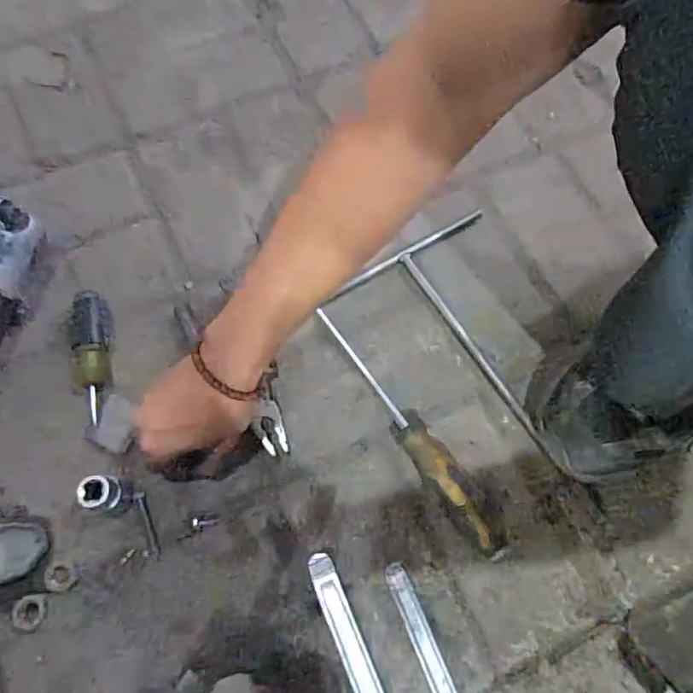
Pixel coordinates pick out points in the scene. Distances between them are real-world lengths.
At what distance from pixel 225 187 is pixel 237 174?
0.021 metres

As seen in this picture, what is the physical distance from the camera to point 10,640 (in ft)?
1.403

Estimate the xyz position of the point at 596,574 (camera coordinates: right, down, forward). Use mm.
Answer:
(206, 188, 457)

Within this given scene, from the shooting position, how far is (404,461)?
48.8cm

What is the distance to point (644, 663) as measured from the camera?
42.5 cm

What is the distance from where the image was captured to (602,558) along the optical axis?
461 mm

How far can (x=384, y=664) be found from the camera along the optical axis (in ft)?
1.407

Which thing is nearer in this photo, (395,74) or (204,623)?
(204,623)

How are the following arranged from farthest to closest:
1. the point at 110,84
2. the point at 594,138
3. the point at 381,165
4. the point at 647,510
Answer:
the point at 110,84 → the point at 594,138 → the point at 647,510 → the point at 381,165

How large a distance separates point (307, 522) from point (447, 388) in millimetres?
177

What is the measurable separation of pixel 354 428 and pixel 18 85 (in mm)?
567

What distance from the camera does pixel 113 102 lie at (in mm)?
641

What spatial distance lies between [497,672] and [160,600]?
275 millimetres

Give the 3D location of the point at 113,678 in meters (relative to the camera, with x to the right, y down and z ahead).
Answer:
(-0.180, 0.256, 0.427)

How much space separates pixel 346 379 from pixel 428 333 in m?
0.093

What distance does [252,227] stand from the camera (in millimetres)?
584

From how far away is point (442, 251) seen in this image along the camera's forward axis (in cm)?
57.7

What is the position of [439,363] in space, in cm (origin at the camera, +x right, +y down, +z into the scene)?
(8.8, 1.7, 52.8)

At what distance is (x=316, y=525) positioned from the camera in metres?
0.470

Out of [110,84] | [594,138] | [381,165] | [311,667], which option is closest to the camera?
[381,165]

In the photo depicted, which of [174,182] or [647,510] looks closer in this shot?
[647,510]

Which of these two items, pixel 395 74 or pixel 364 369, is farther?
pixel 395 74

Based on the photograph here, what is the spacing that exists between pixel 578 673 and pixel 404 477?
19.8cm
